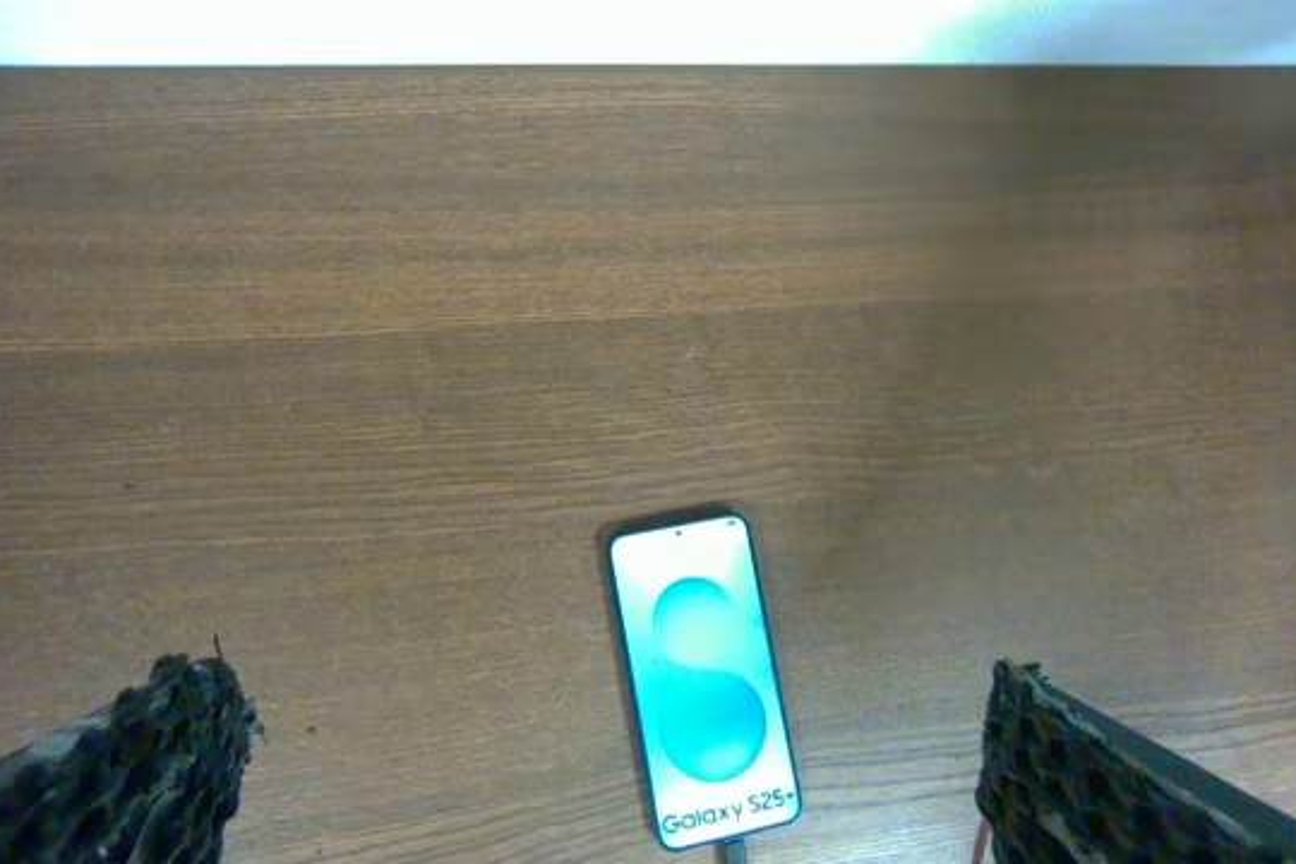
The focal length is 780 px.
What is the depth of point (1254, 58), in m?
0.510
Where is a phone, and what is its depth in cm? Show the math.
Position in the image: (721, 771)
Edge pixels: (633, 691), (773, 666)
Size in the image = sqrt((773 - 633)^2 + (691 - 666)^2) = 142 px
Physical size ≈ 7.3 cm
Depth = focal length * physical size / size in the image = 780 * 7.3 / 142 = 40.1 cm
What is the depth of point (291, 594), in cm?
37.8
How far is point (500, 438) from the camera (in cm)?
40.5
